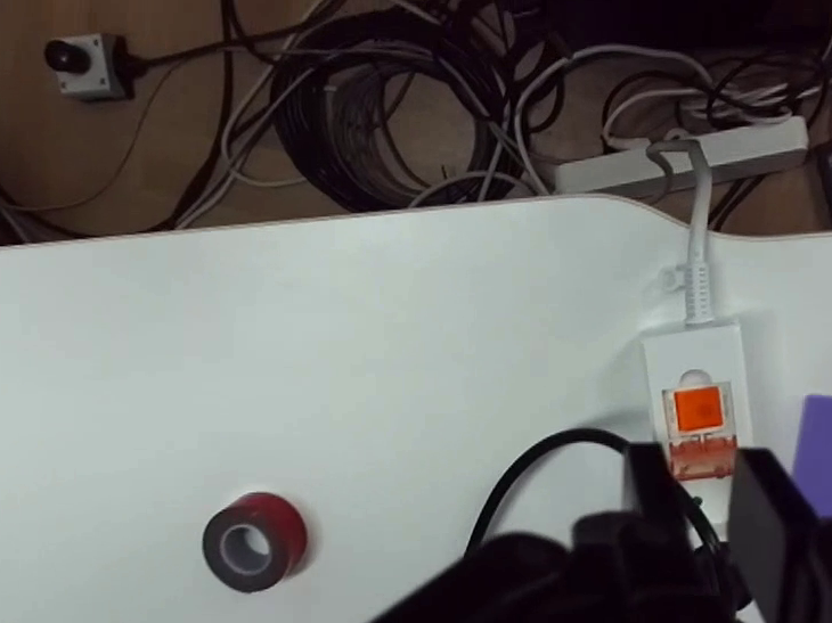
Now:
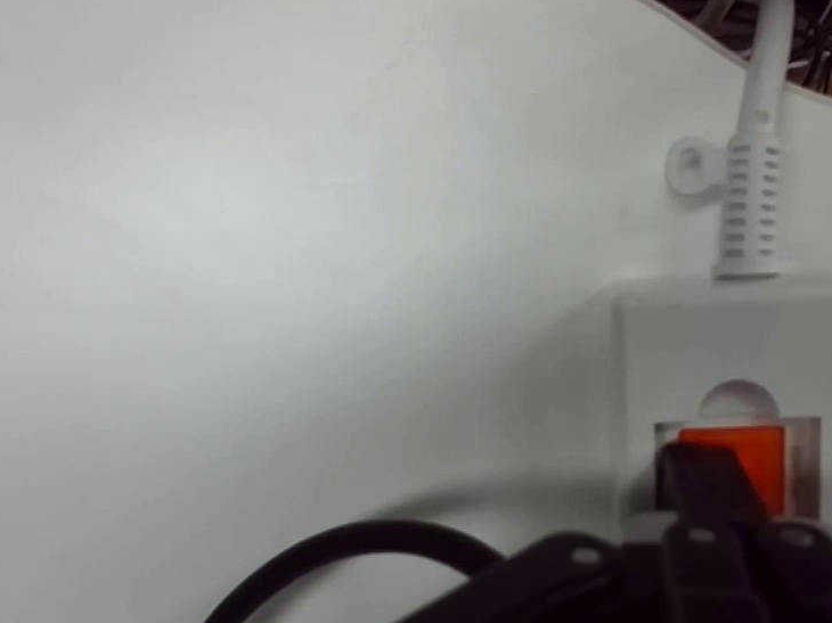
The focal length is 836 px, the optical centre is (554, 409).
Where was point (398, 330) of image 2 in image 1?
[550, 360]
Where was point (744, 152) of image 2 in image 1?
[690, 271]
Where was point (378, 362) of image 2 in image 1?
[543, 375]
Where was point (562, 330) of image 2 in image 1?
[623, 352]
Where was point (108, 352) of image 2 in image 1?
[425, 384]
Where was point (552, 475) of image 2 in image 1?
[626, 418]
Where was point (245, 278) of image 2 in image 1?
[482, 345]
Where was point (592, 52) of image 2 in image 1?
[622, 234]
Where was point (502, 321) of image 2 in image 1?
[596, 351]
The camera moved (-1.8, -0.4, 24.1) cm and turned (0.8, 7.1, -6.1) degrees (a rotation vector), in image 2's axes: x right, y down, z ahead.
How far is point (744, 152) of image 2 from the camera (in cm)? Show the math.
Same point in image 1: (690, 271)
Lens distortion: small
With the camera's turn undone = (690, 271) rotated by (-0.8, -7.1, 6.1) degrees = (598, 294)
Disparity in x = 598 - 744 = -146 px
Pixels from centre = 598 - 554 = 44 px
Depth = (focal length * move right - pixels from centre * move ahead) / disparity = (836 * (-1.8) - 44 * 24.1) / (-146) = (-1504.8 - 1060.4) / (-146) = -2565.2 / (-146) = 17.6 cm
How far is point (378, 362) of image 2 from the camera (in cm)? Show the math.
Same point in image 1: (543, 375)
Lens distortion: small
With the camera's turn undone = (543, 375) rotated by (-0.8, -7.1, 6.1) degrees = (442, 380)
Disparity in x = 442 - 378 = 64 px
Pixels from centre = 442 - 554 = -112 px
Depth = (focal length * move right - pixels from centre * move ahead) / disparity = (836 * (-1.8) - (-112) * 24.1) / 64 = (-1504.8 - (-2699.2)) / 64 = 1194.4 / 64 = 18.7 cm
